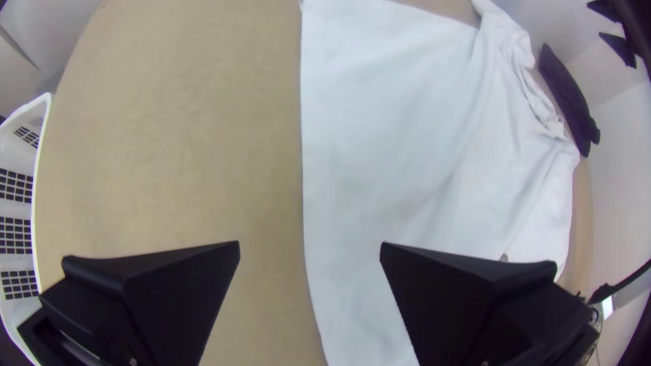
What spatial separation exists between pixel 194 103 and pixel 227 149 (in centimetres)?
6.4

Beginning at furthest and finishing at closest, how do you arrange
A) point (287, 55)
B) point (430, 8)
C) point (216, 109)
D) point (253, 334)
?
point (430, 8)
point (287, 55)
point (216, 109)
point (253, 334)

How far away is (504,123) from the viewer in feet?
0.862

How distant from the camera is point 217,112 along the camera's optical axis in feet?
0.662

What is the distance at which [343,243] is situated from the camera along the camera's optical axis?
0.201 metres

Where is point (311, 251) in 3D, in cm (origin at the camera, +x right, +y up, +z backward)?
(-1.2, -5.8, -19.5)

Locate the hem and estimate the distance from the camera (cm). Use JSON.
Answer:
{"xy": [318, 169], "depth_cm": 20.8}

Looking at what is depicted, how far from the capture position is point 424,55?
0.254 m

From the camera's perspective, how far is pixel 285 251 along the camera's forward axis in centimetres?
19.3

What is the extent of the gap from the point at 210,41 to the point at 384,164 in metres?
0.235

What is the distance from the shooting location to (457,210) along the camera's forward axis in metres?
0.226

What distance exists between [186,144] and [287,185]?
10.4 centimetres

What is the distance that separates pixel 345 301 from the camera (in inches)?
7.57

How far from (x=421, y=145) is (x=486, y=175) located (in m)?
0.102

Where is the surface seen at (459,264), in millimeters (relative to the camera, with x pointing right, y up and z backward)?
(41, -24, -60)

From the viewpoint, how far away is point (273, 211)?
0.196 m

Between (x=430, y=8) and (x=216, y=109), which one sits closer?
(x=216, y=109)

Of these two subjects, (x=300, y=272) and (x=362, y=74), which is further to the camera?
(x=362, y=74)
